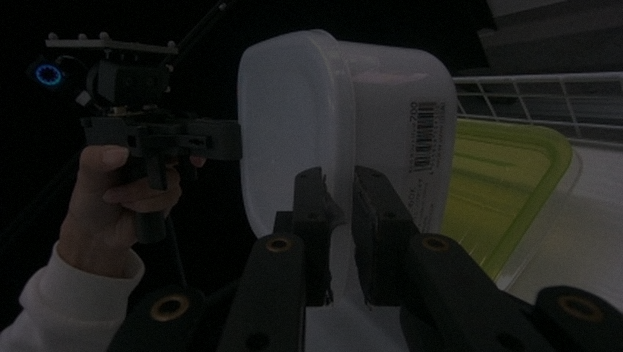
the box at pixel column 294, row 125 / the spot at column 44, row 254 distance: 118 cm
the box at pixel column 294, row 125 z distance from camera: 16 cm
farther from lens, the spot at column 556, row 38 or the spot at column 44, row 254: the spot at column 556, row 38
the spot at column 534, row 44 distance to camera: 141 cm
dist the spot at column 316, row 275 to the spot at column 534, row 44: 178 cm
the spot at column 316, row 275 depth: 8 cm
